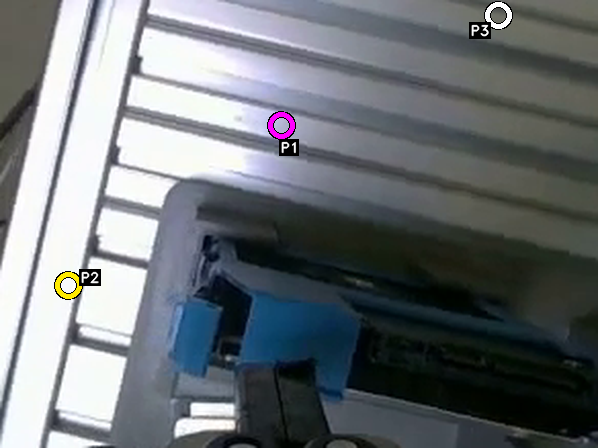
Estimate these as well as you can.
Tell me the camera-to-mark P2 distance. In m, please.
0.349 m
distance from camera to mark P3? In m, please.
0.356 m
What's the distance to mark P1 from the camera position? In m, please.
0.352 m
